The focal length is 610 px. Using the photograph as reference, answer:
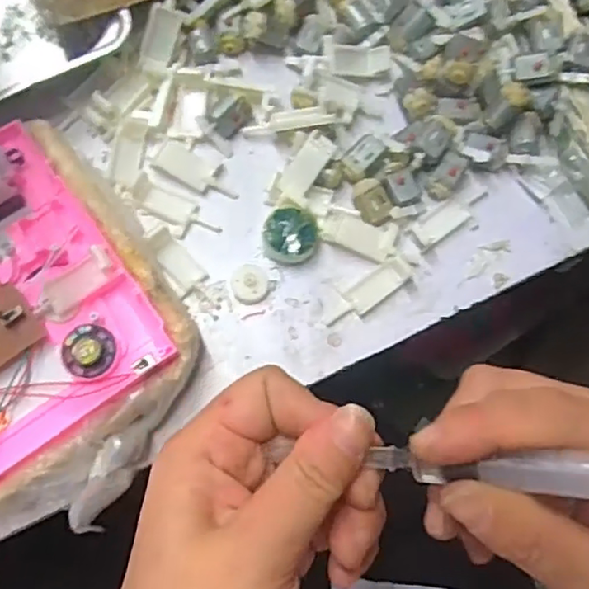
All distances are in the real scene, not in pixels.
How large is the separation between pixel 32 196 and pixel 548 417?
0.957 ft

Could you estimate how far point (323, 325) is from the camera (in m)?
0.368

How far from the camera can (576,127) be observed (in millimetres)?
390

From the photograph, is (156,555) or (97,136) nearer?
(156,555)

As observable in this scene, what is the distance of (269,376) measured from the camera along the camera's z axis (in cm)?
22.3

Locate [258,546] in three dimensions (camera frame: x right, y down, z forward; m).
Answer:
(-0.011, 0.077, 0.188)

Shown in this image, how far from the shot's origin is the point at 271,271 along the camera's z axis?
0.374 m

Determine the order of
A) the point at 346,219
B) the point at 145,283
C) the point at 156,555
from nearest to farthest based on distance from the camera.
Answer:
the point at 156,555, the point at 145,283, the point at 346,219

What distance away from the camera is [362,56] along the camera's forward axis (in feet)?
1.306

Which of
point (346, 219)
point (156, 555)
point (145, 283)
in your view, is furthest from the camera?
point (346, 219)

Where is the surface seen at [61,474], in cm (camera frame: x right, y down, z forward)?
(-12.2, 9.4, 32.0)

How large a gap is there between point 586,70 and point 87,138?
0.317 meters

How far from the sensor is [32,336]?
32.7 centimetres

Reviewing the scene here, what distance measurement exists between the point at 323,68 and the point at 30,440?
272 mm

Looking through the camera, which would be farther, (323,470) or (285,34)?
(285,34)

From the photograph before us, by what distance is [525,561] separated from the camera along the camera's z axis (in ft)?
0.603

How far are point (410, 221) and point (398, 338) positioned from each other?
2.84 inches

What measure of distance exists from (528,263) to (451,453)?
22.8 cm

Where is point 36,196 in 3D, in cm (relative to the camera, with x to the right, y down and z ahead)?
(-14.6, -5.5, 34.5)

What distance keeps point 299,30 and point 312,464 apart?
30.1 centimetres

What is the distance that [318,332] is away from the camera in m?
0.367

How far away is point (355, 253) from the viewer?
37.4cm

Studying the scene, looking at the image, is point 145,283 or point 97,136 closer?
point 145,283
